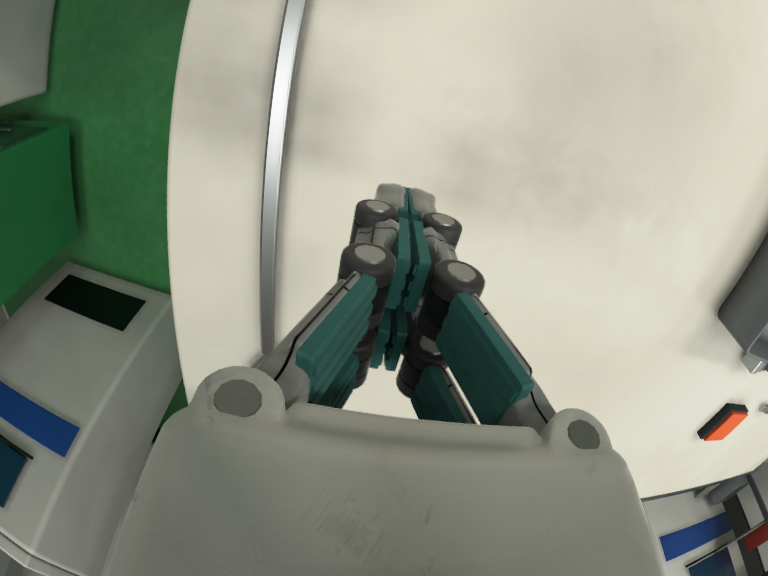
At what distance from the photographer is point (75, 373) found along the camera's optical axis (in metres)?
0.90

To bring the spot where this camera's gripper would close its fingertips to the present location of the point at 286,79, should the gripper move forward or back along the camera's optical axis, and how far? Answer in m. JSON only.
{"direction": "forward", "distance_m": 0.055}

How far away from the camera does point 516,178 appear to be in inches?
9.77

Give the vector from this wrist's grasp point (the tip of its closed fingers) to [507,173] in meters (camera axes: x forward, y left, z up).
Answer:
(0.098, -0.088, 0.071)

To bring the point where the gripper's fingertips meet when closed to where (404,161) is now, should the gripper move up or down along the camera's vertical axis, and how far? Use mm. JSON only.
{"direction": "up", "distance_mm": 76}

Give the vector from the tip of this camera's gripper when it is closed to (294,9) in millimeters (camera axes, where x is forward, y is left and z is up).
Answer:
(27, 62, 165)

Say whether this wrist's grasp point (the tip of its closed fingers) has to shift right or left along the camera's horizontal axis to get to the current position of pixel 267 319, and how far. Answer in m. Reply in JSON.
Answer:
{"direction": "left", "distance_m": 0.114}

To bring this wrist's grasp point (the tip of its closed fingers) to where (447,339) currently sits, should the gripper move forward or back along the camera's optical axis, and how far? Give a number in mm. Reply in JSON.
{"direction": "back", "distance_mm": 54}

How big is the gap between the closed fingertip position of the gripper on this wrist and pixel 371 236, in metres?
0.04

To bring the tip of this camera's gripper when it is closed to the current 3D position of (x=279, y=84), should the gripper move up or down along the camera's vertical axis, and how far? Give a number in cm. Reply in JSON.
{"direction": "up", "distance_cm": 12.2}

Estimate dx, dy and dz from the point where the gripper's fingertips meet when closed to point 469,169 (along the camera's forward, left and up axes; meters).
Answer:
(0.098, -0.058, 0.072)

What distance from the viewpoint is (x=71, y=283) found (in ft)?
3.88

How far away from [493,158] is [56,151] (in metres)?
1.46

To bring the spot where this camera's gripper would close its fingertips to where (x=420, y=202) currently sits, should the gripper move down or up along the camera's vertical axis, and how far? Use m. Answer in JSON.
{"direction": "up", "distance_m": 0.018}

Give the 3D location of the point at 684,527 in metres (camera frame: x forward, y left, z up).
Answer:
(1.105, -1.612, -1.285)

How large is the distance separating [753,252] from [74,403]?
1.64 m

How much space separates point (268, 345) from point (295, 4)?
29.7 cm

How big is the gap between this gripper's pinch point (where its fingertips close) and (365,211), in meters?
0.04

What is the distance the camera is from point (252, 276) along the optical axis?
1.000ft

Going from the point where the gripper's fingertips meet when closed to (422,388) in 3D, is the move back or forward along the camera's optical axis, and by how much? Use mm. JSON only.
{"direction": "back", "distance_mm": 41}
